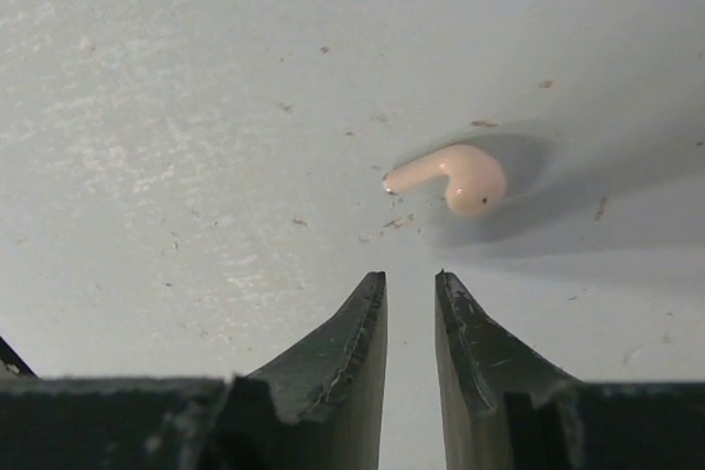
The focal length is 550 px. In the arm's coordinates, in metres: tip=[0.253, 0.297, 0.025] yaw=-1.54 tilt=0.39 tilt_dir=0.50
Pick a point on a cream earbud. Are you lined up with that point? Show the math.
Cream earbud: pixel (458, 162)
Going straight down, the gripper lands at: (419, 255)
Gap right in the image ≈ 0.011 m
Gap up in the image ≈ 0.032 m
Image right, in the arm's axes = (cos(yaw), sin(yaw)) = (cos(-1.54), sin(-1.54)) = (0.031, -1.000)
Image up, in the arm's axes = (-sin(yaw), cos(yaw)) = (1.000, 0.031)
Move = gap right · image right + gap up · image up = 0.011 · (0.031, -1.000) + 0.032 · (1.000, 0.031) = (0.032, -0.010) m
Target = tip + move = (0.253, 0.297) + (0.032, -0.010) = (0.285, 0.287) m
Length of the move = √(0.032² + (-0.010)²) = 0.034 m
Lined up (within 0.02 m)? 0.034 ≥ 0.02, so no
